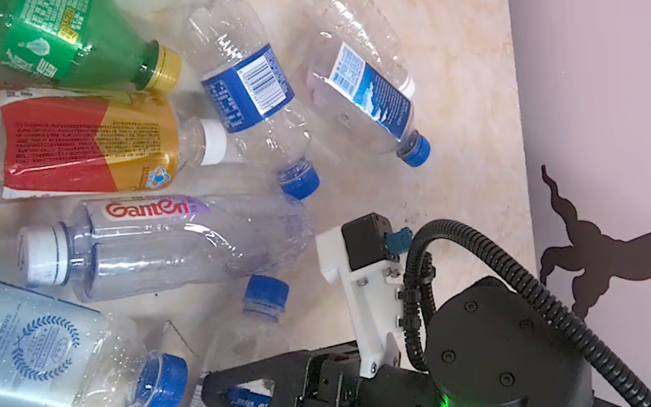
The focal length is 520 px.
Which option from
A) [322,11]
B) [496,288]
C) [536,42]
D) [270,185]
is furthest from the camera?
[536,42]

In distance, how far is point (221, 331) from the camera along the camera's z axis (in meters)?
0.378

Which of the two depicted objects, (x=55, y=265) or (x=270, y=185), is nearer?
(x=55, y=265)

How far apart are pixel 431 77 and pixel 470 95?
0.082 meters

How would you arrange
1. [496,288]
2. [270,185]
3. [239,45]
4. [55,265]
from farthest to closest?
[270,185]
[239,45]
[55,265]
[496,288]

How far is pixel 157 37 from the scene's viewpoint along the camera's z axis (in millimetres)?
377

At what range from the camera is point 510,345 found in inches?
8.86

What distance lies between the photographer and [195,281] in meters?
0.356

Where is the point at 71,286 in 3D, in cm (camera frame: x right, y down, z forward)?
(-14.0, 4.2, 31.1)

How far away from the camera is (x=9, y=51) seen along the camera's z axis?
11.26 inches

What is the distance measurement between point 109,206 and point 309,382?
14.7 centimetres

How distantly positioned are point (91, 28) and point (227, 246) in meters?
0.146

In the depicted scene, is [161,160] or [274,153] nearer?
[161,160]

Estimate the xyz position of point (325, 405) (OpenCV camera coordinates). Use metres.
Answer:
(0.002, 0.100, 0.288)

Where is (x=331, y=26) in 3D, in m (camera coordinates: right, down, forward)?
(0.008, -0.163, 0.493)

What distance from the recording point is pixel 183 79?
38.5cm

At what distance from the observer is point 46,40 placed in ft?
0.940

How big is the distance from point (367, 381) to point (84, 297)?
0.166 meters

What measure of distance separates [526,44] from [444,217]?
0.364 metres

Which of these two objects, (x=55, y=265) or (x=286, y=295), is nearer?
(x=55, y=265)

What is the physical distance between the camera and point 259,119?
376 mm

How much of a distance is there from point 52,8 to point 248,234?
17.0cm

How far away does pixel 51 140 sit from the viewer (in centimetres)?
28.2
